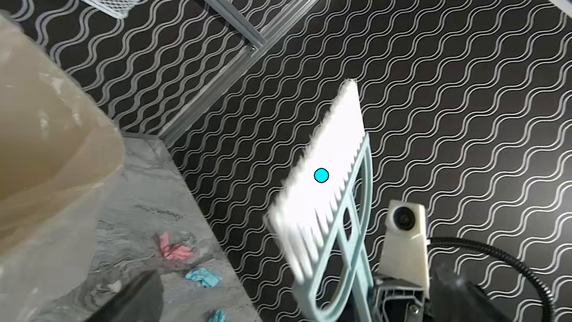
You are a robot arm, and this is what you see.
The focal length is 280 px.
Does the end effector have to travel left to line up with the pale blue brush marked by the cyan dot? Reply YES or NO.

NO

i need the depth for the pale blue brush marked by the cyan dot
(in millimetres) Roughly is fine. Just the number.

127

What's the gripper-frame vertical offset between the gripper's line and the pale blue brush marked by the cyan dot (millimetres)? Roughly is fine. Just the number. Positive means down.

-13

